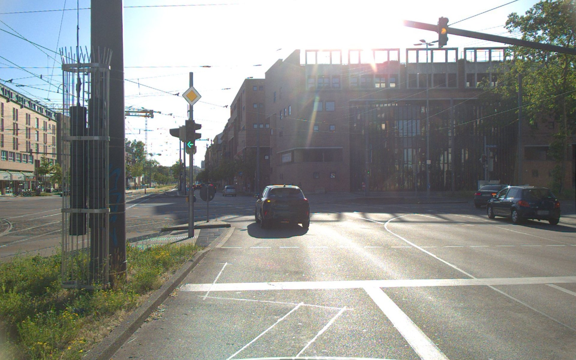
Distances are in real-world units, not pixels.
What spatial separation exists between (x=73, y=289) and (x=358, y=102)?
6756 centimetres

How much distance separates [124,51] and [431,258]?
6930mm

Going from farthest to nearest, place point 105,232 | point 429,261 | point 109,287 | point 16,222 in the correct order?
point 16,222 → point 429,261 → point 105,232 → point 109,287

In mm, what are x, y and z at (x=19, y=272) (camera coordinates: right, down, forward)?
(-4362, 1451, 7719)

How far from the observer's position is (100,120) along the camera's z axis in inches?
247

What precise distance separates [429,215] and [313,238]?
37.9 ft

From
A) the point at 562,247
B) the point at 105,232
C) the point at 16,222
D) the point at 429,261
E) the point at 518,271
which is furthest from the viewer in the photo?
the point at 16,222

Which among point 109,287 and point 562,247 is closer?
point 109,287

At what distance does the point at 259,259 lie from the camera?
9.69 m

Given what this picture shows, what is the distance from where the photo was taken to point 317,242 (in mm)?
12412

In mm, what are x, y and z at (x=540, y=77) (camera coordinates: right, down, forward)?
(18662, -7168, 36494)

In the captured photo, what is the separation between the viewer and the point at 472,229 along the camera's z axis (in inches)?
638

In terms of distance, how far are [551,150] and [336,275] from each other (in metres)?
36.0

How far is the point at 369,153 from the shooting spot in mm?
62566

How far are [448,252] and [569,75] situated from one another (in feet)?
121

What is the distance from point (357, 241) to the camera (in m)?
12.6

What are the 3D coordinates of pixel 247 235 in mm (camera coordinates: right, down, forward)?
(-1302, 1611, 14072)

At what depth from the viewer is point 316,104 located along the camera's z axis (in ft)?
249

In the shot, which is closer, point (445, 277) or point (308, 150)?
point (445, 277)

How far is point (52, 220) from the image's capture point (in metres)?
23.4

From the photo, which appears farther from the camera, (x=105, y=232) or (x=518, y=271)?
(x=518, y=271)

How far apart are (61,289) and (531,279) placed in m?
7.18

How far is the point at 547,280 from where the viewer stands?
7.79m
